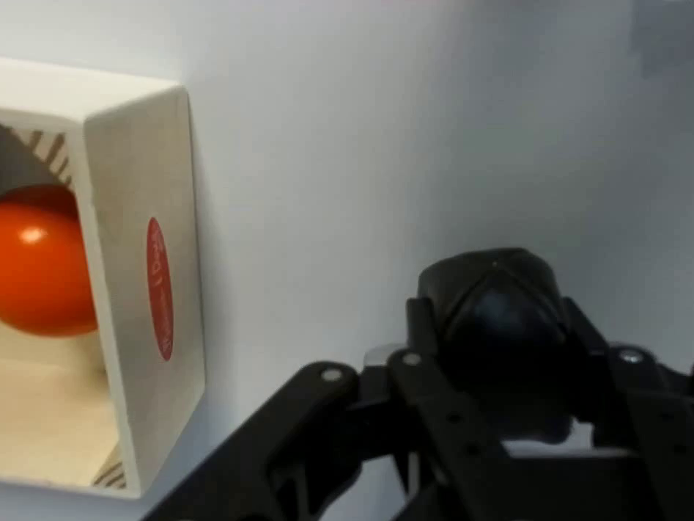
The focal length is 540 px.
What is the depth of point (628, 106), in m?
0.18
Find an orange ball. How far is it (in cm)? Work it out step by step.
Pixel: (26, 264)
Edges: (12, 190), (35, 335)
Size in pixels = √((35 − 12)² + (335 − 190)²) = 147 px
Actual size ≈ 4.7 cm
Distance = focal length × actual size / size in pixels = 540 × 4.7 / 147 = 17.3 cm
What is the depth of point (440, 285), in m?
0.16
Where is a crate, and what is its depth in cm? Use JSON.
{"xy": [140, 175], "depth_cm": 15.8}
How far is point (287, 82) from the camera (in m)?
0.18
